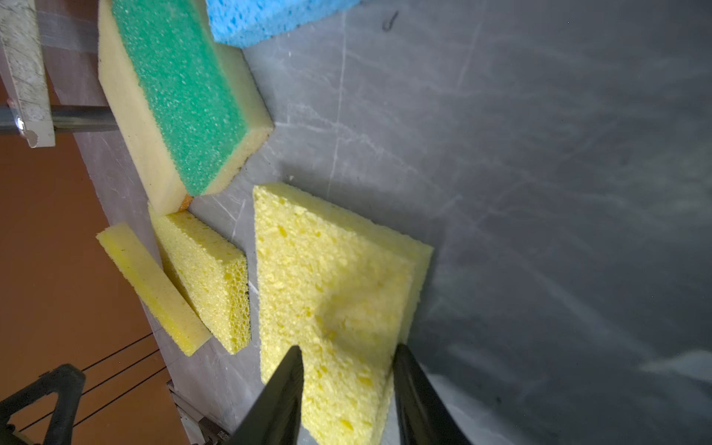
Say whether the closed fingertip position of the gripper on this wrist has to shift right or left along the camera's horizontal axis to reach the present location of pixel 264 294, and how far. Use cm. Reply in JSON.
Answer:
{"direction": "left", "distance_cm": 3.9}

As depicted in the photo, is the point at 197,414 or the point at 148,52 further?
the point at 197,414

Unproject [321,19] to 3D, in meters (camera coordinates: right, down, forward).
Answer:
(-0.009, -0.063, 0.086)

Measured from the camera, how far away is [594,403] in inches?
2.58

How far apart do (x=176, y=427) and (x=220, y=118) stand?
0.685 m

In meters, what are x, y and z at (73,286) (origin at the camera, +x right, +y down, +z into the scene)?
(-0.500, 0.121, 0.456)

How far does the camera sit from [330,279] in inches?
3.52

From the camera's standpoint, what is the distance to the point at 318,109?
0.317ft

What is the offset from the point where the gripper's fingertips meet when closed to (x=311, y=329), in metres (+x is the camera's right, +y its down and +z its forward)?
(-0.014, -0.007, 0.009)

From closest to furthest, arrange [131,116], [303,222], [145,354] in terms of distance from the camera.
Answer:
[303,222] → [131,116] → [145,354]

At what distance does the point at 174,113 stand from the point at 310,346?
5.06 inches

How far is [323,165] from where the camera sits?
10.3cm

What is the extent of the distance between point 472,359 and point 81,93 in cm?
51.6

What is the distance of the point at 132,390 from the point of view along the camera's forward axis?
1.600 ft

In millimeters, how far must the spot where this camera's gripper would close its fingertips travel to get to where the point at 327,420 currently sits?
40

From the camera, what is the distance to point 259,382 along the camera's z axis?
20.6 centimetres

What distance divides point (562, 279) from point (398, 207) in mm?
47

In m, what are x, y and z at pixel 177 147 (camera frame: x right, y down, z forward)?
(-0.094, -0.035, 0.137)

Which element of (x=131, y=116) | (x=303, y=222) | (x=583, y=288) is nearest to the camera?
(x=583, y=288)

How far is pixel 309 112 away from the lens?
0.100 m

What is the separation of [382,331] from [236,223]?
120 mm

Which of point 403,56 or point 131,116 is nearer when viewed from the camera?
point 403,56

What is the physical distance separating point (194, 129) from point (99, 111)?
0.767 ft

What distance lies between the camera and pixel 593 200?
0.056 meters

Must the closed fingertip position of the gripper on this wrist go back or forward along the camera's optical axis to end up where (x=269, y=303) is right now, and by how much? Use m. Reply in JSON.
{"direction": "forward", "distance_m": 0.023}

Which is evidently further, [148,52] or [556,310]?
[148,52]

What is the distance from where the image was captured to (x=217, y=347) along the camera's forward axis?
0.251 m
